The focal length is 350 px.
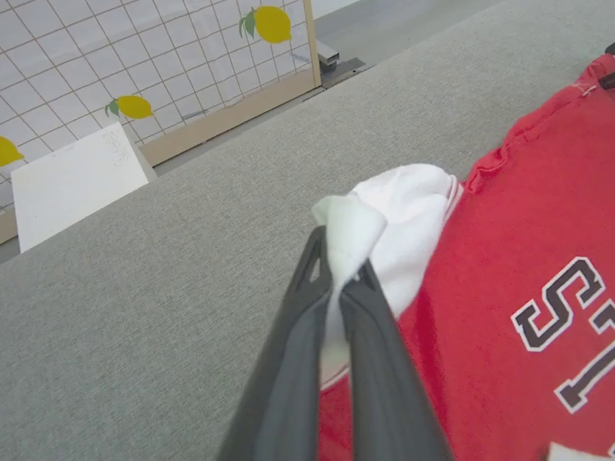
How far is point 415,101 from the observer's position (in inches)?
12.24

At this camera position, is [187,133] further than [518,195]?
Yes

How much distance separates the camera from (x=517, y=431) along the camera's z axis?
16.5cm

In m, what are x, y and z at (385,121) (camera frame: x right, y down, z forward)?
(0.069, -0.096, 0.301)

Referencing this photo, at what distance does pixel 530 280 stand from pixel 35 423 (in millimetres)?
296

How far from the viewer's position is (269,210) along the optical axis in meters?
0.261

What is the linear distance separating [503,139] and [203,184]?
0.245 m

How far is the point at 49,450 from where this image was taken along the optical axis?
0.192 metres

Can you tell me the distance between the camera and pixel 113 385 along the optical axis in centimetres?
20.6

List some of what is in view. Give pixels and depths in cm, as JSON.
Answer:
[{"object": "white board", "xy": [78, 180], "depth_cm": 64.1}, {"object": "lemon-patterned grid panel", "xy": [42, 51], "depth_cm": 56.7}]

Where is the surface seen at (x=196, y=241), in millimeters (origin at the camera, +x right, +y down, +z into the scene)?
(-80, 7, 256)

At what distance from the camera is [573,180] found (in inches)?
9.26

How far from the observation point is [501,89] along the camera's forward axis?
30.3 cm

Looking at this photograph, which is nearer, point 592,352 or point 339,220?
point 339,220

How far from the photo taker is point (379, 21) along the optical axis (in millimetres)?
1083

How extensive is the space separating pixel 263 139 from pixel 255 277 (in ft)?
0.473

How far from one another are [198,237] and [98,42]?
0.560 m

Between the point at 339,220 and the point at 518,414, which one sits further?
the point at 518,414
